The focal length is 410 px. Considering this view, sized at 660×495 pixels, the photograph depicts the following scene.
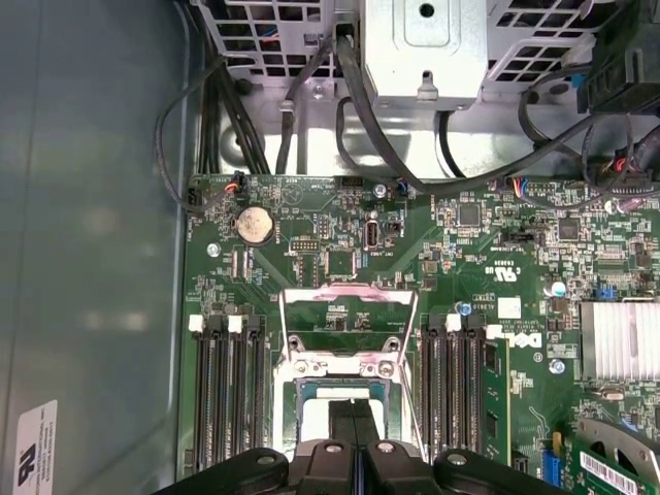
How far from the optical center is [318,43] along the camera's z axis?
214mm

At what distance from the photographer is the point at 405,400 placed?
8.81 inches

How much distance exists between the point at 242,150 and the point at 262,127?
2.2 cm

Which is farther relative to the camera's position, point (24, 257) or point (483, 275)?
point (483, 275)

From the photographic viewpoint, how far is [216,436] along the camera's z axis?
22.2 centimetres

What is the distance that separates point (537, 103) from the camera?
25.8 cm

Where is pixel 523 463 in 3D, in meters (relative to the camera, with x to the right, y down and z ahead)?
(0.104, 0.112, 0.215)

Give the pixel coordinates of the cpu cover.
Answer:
(350, 295)

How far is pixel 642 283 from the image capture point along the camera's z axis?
23.3 cm

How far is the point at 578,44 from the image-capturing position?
210 mm

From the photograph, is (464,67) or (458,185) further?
(458,185)

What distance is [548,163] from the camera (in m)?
0.25

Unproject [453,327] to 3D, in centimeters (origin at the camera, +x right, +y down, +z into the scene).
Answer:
(6.5, 3.9, 21.3)

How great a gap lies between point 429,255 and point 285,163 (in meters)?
0.10

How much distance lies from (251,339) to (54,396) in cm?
10.6

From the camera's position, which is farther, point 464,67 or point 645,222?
point 645,222

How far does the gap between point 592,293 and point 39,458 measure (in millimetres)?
265

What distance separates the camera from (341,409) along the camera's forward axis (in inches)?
5.84
